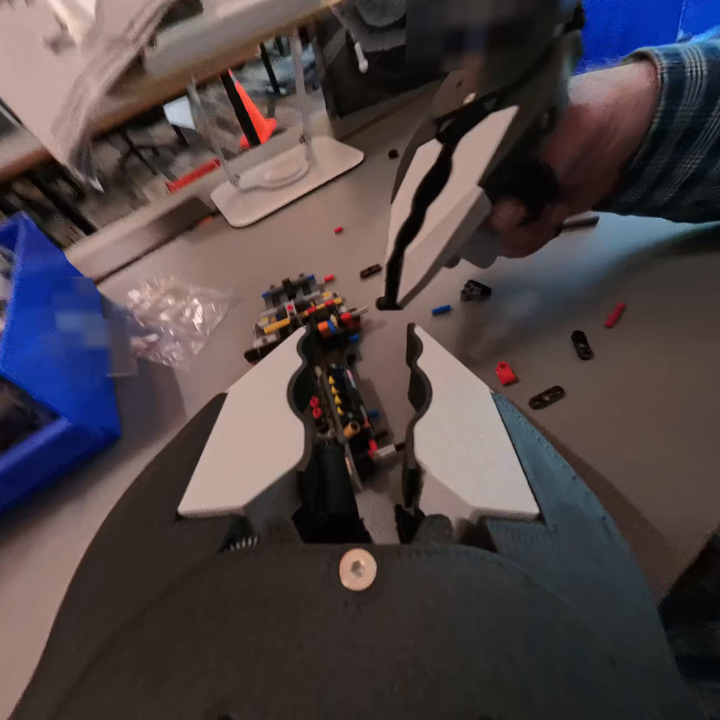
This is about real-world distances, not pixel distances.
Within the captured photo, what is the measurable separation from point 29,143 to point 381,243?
1796 mm

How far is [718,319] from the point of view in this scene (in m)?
0.20

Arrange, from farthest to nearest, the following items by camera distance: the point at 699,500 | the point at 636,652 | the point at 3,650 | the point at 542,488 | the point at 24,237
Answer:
the point at 24,237 > the point at 3,650 > the point at 699,500 > the point at 542,488 > the point at 636,652

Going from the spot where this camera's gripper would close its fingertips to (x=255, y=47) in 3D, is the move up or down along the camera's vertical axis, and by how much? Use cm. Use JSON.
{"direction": "up", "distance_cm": 33.8}

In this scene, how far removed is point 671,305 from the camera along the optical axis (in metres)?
0.21

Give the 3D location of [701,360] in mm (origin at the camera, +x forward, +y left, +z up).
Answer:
(190, -215, 0)

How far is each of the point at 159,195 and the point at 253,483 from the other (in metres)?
3.52

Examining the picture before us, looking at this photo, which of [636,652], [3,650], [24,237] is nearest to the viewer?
[636,652]

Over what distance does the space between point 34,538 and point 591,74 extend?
0.48 meters

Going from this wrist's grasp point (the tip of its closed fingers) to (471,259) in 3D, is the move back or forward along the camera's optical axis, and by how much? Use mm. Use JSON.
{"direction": "forward", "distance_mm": 21}

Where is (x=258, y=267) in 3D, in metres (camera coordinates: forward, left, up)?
(0.359, 0.120, 0.110)

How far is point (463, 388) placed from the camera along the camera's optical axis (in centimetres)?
9.4

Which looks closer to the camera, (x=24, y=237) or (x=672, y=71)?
(x=672, y=71)

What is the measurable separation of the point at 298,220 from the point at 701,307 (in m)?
0.40

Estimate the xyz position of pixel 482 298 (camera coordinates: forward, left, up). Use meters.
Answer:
(0.257, -0.105, 0.052)

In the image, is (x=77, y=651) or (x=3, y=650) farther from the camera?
(x=3, y=650)

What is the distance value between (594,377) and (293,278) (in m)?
0.28

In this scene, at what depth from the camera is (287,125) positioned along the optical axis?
294.1 centimetres

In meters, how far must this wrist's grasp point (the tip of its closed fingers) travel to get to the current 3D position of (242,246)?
0.32

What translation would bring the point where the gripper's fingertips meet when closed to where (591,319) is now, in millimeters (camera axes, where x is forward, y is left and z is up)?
(72, -171, 15)

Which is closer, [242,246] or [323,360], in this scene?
[323,360]

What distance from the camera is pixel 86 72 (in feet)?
0.95

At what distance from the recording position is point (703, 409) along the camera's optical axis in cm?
17.5

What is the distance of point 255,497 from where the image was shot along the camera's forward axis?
2.50 inches

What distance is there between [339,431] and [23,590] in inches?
9.67

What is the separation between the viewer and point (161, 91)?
0.33 m

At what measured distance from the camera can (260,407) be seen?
8.7 centimetres
